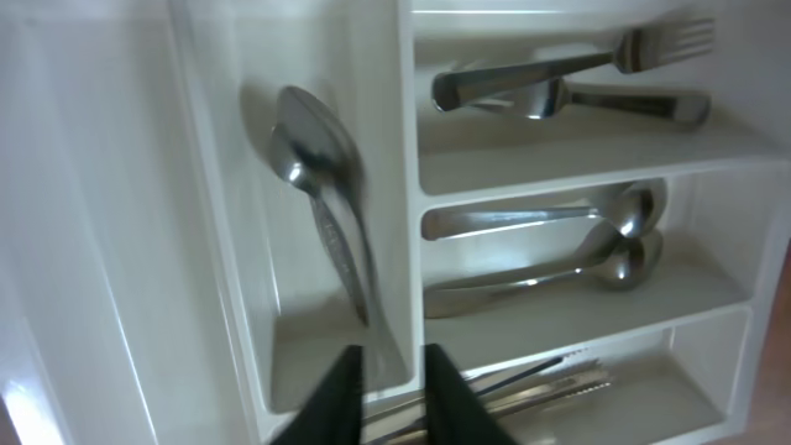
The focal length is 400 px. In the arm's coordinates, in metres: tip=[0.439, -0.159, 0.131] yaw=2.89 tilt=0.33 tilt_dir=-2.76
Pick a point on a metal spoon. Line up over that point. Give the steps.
Metal spoon: pixel (534, 103)
Spot straight below the gripper: (329, 220)
Gap right in the picture ≈ 0.112 m
Gap up in the picture ≈ 0.065 m
Picture right, in the arm's axes = (cos(yaw), sin(yaw)) = (cos(2.89), sin(2.89)) = (-0.969, 0.249)
Picture up, in the arm's axes = (-sin(yaw), cos(yaw)) = (-0.249, -0.969)
Move = gap right × picture right + gap up × picture up = 0.112 × (-0.969, 0.249) + 0.065 × (-0.249, -0.969) = (-0.125, -0.035) m
Goal = tip + move = (0.439, -0.159) + (-0.125, -0.035) = (0.314, -0.194) m
Distance to move = √((-0.125)² + (-0.035)²) = 0.130 m
Already lined up (within 0.02 m)? 0.130 ≥ 0.02, so no
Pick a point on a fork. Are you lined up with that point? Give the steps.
Fork: pixel (655, 45)
Spot straight below the gripper: (329, 220)
Gap right in the picture ≈ 0.200 m
Gap up in the picture ≈ 0.102 m
Picture right, in the arm's axes = (cos(yaw), sin(yaw)) = (cos(2.89), sin(2.89)) = (-0.969, 0.249)
Picture up, in the arm's axes = (-sin(yaw), cos(yaw)) = (-0.249, -0.969)
Move = gap right × picture right + gap up × picture up = 0.200 × (-0.969, 0.249) + 0.102 × (-0.249, -0.969) = (-0.219, -0.049) m
Goal = tip + move = (0.439, -0.159) + (-0.219, -0.049) = (0.220, -0.208) m
Distance to move = √((-0.219)² + (-0.049)²) = 0.224 m
Lined up (within 0.02 m)? 0.224 ≥ 0.02, so no
